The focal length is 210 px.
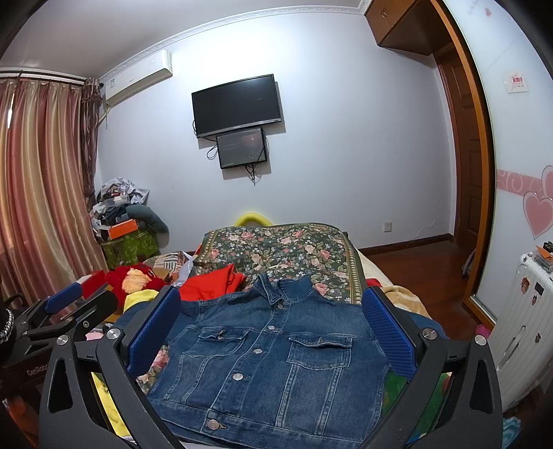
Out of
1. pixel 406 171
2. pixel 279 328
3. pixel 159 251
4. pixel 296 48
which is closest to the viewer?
pixel 279 328

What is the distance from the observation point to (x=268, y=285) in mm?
567

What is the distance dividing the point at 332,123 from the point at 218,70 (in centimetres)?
108.0

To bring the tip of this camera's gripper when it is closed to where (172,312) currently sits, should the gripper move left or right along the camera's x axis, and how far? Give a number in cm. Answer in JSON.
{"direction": "left", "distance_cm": 4.9}

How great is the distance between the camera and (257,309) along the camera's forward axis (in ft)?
1.76

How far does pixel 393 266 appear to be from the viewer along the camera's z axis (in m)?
1.52

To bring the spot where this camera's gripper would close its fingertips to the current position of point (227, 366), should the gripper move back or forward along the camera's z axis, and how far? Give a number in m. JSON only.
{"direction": "forward", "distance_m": 0.161}

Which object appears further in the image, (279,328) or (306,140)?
(306,140)

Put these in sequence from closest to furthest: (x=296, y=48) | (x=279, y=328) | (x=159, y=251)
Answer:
(x=279, y=328) → (x=296, y=48) → (x=159, y=251)

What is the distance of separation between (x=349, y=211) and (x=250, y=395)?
1717 millimetres

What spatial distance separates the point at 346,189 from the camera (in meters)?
1.69

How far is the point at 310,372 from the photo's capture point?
259mm

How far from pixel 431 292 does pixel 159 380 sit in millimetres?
1548

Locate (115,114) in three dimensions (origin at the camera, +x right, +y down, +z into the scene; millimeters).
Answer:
(-1640, -1213, 1568)

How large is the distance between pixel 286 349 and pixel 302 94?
1.74 metres

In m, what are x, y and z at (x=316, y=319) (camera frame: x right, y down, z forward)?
(0.111, 0.220, 0.472)

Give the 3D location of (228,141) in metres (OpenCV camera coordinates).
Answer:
(-0.321, -0.681, 1.557)

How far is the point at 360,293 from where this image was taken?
1.820 ft

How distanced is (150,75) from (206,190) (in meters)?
1.27

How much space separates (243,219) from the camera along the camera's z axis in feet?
5.88

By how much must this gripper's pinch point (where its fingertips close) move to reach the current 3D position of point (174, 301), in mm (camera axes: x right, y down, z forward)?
(-49, 0, -34)

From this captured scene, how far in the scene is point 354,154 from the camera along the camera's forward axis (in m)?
1.59

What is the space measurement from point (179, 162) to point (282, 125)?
942mm

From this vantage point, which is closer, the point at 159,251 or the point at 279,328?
the point at 279,328

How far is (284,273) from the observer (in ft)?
2.27

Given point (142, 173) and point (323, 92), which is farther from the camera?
point (142, 173)

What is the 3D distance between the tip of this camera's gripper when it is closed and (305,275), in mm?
514
